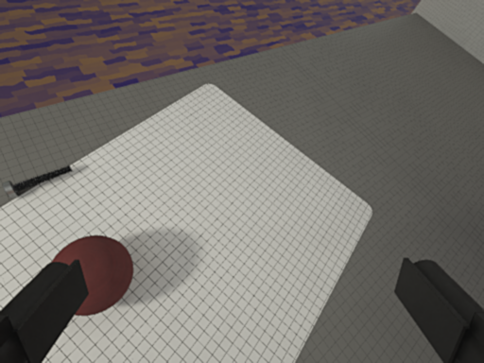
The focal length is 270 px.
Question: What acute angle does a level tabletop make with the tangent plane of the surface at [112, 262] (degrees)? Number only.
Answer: 37

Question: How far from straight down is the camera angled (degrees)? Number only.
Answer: 33

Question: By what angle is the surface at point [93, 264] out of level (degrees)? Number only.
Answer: 11

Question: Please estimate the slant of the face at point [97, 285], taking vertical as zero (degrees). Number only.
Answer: 55

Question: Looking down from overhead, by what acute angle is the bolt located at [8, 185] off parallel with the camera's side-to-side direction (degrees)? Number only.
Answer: 36

